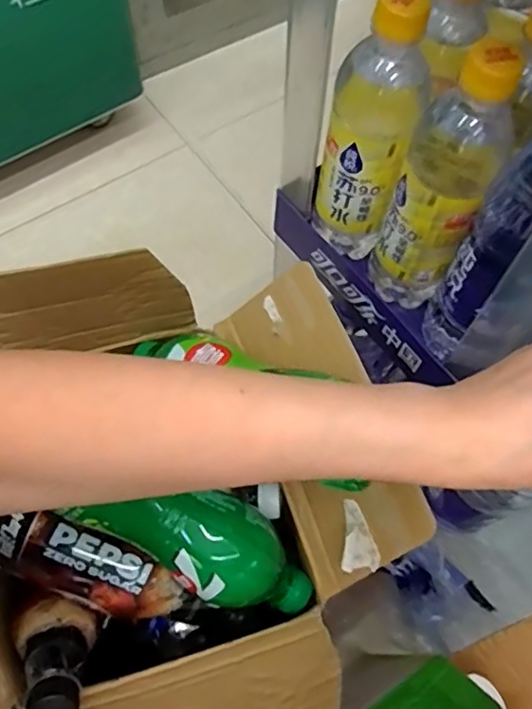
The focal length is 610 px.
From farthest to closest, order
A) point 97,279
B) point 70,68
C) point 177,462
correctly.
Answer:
point 70,68
point 97,279
point 177,462

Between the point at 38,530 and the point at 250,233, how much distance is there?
27.44 inches

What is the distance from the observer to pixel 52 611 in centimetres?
42.5

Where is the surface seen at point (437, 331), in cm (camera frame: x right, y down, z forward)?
(13.1, -1.7, 45.8)

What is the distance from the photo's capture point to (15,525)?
1.309ft

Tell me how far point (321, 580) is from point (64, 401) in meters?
0.264

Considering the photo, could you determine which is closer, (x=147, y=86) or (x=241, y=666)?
(x=241, y=666)

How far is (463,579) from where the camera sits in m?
0.604

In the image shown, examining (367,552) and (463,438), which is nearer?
(463,438)

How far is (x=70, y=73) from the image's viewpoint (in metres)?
0.887

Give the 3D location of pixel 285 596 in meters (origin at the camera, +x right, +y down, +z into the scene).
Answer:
(0.014, 0.170, 0.432)

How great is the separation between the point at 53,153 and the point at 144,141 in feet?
0.506

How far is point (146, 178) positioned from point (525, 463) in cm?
92.6

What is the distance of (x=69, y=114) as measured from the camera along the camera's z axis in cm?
93.4

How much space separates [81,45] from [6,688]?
2.650 feet

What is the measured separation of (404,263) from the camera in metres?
0.425

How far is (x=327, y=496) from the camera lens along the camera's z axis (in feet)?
1.446

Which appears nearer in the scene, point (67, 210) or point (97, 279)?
point (97, 279)

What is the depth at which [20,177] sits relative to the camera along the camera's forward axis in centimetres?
102.4

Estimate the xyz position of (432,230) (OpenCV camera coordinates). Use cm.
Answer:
(10.9, -8.1, 38.8)

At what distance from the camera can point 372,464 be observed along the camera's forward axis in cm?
25.0

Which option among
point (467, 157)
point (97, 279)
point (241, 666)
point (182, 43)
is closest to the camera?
point (467, 157)

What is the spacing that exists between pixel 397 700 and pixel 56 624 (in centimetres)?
23.8
